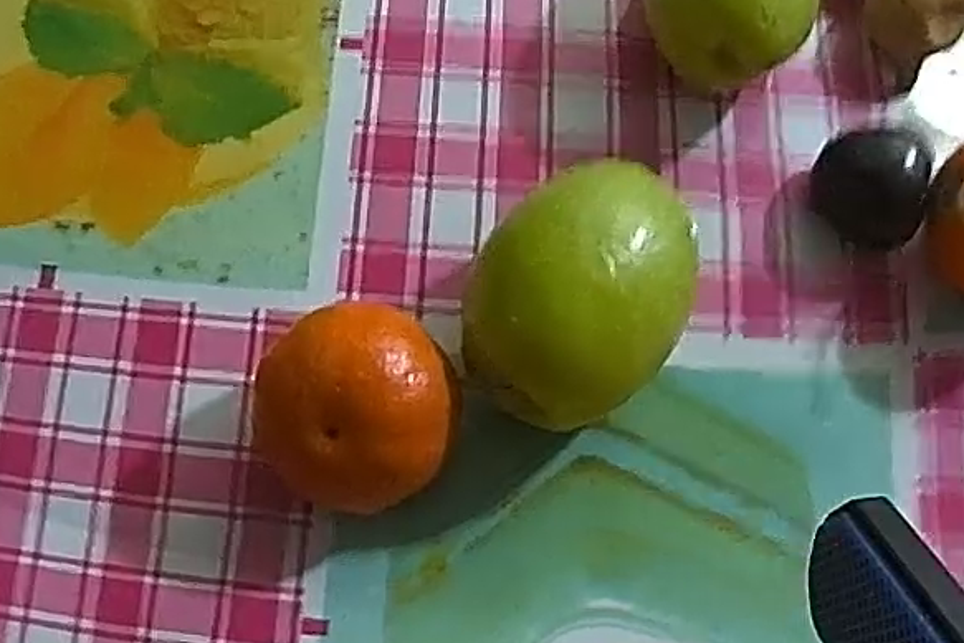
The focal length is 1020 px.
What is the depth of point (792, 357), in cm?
19.6
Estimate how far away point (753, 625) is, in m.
0.173
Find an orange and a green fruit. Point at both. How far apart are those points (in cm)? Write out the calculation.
Orange: at (351, 384), depth ≈ 16.5 cm
Green fruit: at (581, 288), depth ≈ 16.6 cm
Offset in the image plane ≈ 4.1 cm
Depth offset = 16.6 - 16.5 = 0.1 cm
Total distance = sqrt(offset in the image plane^2 + depth offset^2) = sqrt(4.1^2 + 0.1^2) = 4.1 cm
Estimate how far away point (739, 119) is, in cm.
21.6
